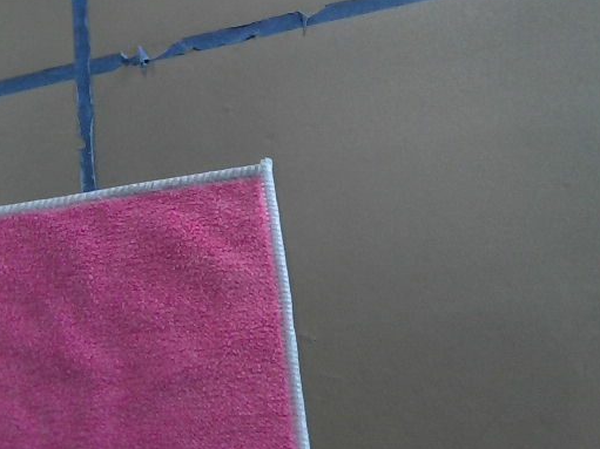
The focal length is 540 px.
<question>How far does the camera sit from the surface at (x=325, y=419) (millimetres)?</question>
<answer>approx. 247 mm</answer>
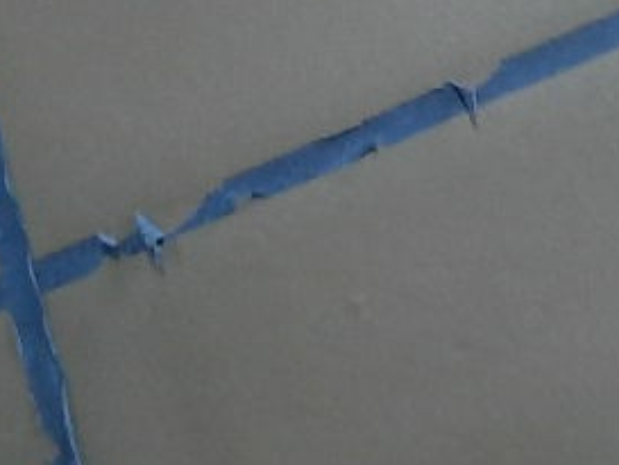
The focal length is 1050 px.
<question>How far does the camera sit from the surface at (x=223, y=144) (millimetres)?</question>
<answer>approx. 290 mm</answer>
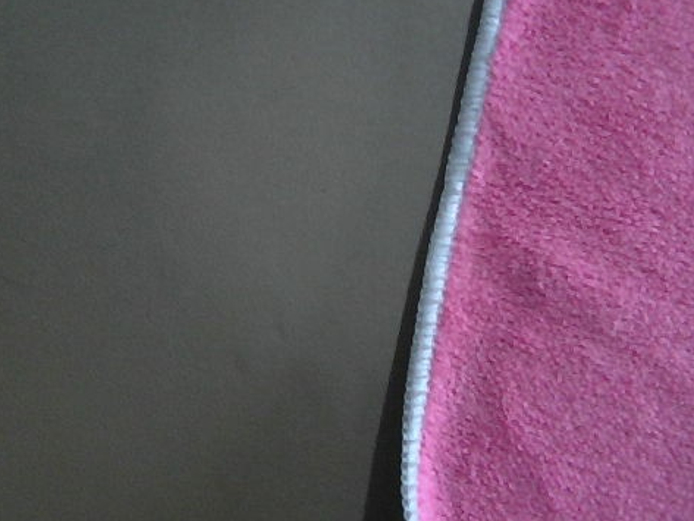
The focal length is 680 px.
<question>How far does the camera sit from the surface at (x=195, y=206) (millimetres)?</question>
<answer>approx. 184 mm</answer>
